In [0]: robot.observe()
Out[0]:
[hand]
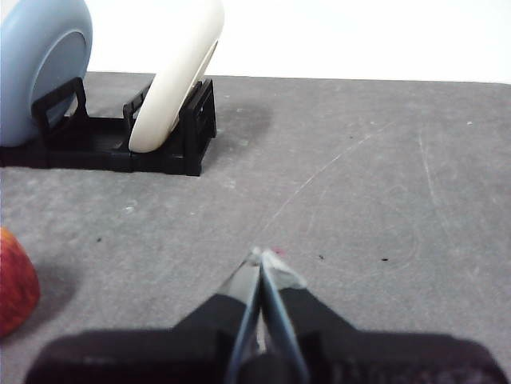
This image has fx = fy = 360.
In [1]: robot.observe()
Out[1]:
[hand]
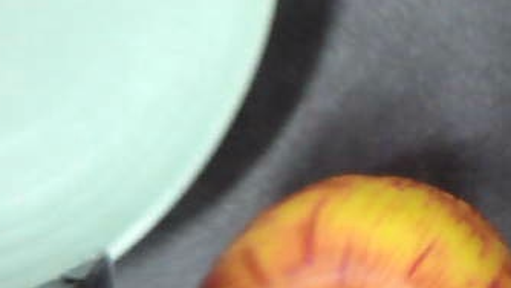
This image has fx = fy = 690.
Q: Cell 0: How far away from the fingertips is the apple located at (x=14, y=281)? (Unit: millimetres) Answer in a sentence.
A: Measured at the fingertips, my distance to the apple located at (x=14, y=281) is 186 mm.
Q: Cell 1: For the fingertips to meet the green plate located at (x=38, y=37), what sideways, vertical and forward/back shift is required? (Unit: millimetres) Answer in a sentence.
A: I can touch the green plate located at (x=38, y=37) with my fingertips by moving 85 mm to the left, 31 mm up and 70 mm forward.
